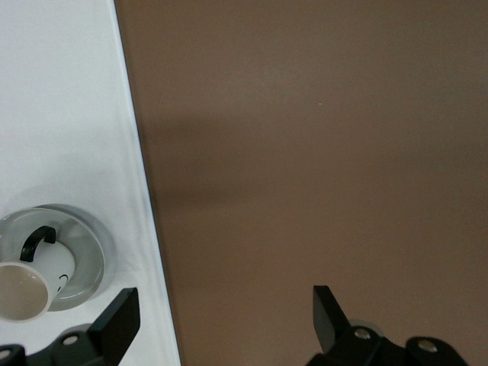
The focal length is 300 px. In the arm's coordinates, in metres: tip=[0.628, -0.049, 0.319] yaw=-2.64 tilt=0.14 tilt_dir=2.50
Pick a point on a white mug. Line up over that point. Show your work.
White mug: pixel (24, 293)
Where the gripper would land: (225, 172)
Error right in the picture ≈ -0.299 m
Error up in the picture ≈ -0.161 m
Picture right, in the arm's axes = (cos(yaw), sin(yaw)) = (cos(-2.64), sin(-2.64)) = (-0.877, -0.481)
Picture up, in the arm's axes = (-sin(yaw), cos(yaw)) = (0.481, -0.877)
Move = error right × picture right + error up × picture up = -0.299 × (-0.877, -0.481) + (-0.161) × (0.481, -0.877) = (0.185, 0.285) m
Goal = tip + move = (0.628, -0.049) + (0.185, 0.285) = (0.813, 0.236) m
Length of the move = √(0.185² + 0.285²) = 0.340 m
Lined up before the move (within 0.02 m)? 0.340 ≥ 0.02, so no
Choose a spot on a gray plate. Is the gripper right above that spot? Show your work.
Gray plate: pixel (86, 264)
Where the gripper would land: (225, 172)
Error right in the picture ≈ -0.237 m
Error up in the picture ≈ -0.152 m
Picture right, in the arm's axes = (cos(yaw), sin(yaw)) = (cos(-2.64), sin(-2.64)) = (-0.877, -0.481)
Picture up, in the arm's axes = (-sin(yaw), cos(yaw)) = (0.481, -0.877)
Move = error right × picture right + error up × picture up = -0.237 × (-0.877, -0.481) + (-0.152) × (0.481, -0.877) = (0.135, 0.247) m
Goal = tip + move = (0.628, -0.049) + (0.135, 0.247) = (0.763, 0.198) m
Length of the move = √(0.135² + 0.247²) = 0.281 m
Lined up (within 0.02 m)? 0.281 ≥ 0.02, so no
